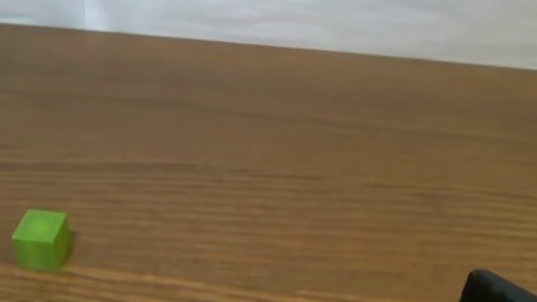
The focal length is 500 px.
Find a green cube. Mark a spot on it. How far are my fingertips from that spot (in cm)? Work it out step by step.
Where the fingertips would meet: pixel (217, 296), depth ~ 9.9 cm
Green cube: pixel (41, 235), depth ~ 31.0 cm
Ahead = object depth - fingertip depth = 31.0 - 9.9 = 21.1 cm
Right of the fingertips ~ -10.9 cm
Down from the fingertips ~ 2.7 cm
Total distance = sqrt(ahead**2 + right**2 + down**2) = sqrt(21.1**2 + (-10.9)**2 + 2.7**2) = 23.9 cm
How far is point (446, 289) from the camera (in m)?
0.32
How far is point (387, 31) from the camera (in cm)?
60.6
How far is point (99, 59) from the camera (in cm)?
57.0
